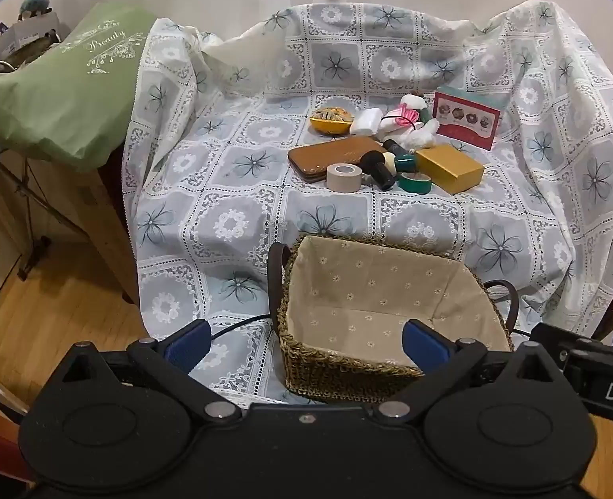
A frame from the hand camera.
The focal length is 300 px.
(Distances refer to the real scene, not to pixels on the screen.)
The spot at pixel (313, 488) lies at a distance from the spot at pixel (73, 205) of about 0.793 meters.
Relative to the camera, the spot at pixel (159, 135) sits at a depth of 0.477 meters.
Seen from the camera, the spot at pixel (340, 366) lies at a depth of 0.208 meters.
Comparing the spot at pixel (356, 365) and the spot at pixel (109, 412), the smaller distance from the camera belongs to the spot at pixel (109, 412).
The nearer to the camera, of the spot at pixel (313, 488) and the spot at pixel (73, 205), is the spot at pixel (313, 488).
The spot at pixel (551, 290) lies at roughly 0.325 meters from the camera.
The 3D distance between the spot at pixel (159, 135) and the spot at pixel (340, 366) comes to 0.504 meters.
